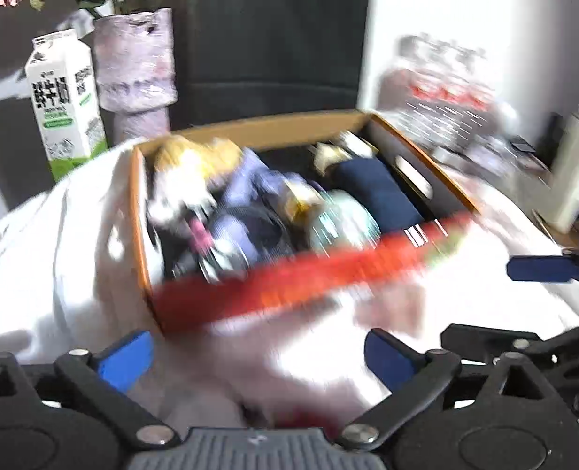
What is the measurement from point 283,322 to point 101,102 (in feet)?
1.307

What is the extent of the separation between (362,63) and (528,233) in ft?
1.024

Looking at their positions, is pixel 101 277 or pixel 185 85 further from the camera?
pixel 185 85

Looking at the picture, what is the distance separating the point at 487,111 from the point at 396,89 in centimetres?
19.6

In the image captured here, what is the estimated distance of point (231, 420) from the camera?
0.705ft

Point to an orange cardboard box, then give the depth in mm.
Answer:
(305,288), 283 mm

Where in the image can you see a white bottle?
(577,171)

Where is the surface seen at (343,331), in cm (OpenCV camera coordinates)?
(4.7, 8.3, 29.4)

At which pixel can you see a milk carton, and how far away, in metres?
(65,101), 0.362 metres

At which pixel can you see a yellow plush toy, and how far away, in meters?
(192, 159), 0.345 meters

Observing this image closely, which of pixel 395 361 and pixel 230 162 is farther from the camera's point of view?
pixel 230 162

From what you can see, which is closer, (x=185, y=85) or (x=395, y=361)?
(x=395, y=361)

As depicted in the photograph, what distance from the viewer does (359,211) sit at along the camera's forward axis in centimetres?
31.3

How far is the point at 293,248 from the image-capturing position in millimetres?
323

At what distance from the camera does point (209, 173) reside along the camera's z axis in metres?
0.352

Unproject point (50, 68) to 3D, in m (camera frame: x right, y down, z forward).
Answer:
(-0.293, -0.215, 0.329)

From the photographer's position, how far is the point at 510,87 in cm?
58.5

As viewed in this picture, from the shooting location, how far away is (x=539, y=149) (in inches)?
26.79

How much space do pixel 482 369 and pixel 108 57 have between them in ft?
1.655

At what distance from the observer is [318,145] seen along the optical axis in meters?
0.432

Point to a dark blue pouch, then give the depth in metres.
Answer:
[375,192], 0.363 metres

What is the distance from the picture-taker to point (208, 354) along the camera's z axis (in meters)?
0.265
